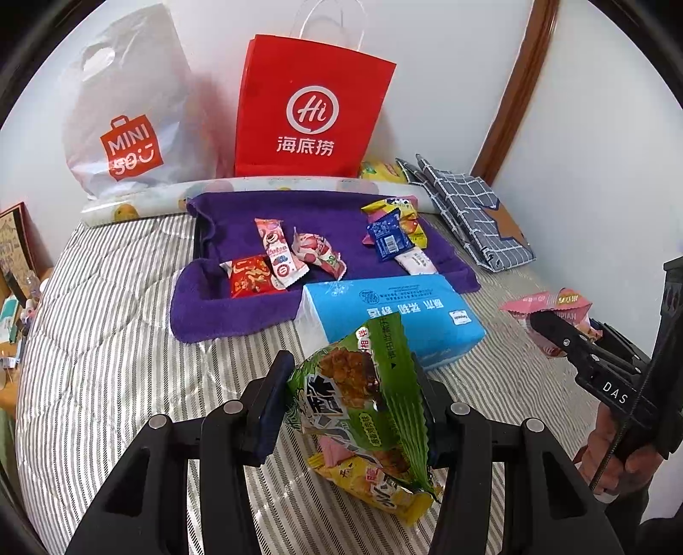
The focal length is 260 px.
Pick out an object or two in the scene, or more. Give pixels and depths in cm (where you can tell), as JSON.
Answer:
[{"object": "purple towel", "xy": [239, 311], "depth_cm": 20.3}, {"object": "red paper bag", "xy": [307, 110], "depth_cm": 33.6}, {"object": "green snack bag", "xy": [363, 384], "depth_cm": 7.6}, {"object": "white plastic bag", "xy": [124, 115]}, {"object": "blue tissue pack", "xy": [410, 316], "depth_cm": 20.8}, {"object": "yellow snack packet", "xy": [376, 487], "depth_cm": 12.8}]

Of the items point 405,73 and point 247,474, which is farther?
point 405,73

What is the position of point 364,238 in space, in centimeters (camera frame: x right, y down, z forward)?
(2.5, -7.6, 37.3)

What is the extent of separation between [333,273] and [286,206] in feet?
0.50

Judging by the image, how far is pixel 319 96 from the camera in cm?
32.3

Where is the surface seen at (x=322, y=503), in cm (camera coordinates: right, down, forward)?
(-1.7, 15.0, 13.9)

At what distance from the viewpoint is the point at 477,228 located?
428 mm

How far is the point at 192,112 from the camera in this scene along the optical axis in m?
0.26

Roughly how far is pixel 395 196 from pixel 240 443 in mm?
447

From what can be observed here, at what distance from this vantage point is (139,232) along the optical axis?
0.894 feet

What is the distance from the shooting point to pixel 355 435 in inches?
3.15

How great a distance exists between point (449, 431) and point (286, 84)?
16.90 inches

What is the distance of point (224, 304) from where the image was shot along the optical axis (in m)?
0.20

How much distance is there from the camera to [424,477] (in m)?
0.06

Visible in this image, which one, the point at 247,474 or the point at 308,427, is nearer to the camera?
the point at 308,427

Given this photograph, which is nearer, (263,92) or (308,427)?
(308,427)

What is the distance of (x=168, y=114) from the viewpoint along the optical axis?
0.730 feet

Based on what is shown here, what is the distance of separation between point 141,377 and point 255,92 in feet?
1.26
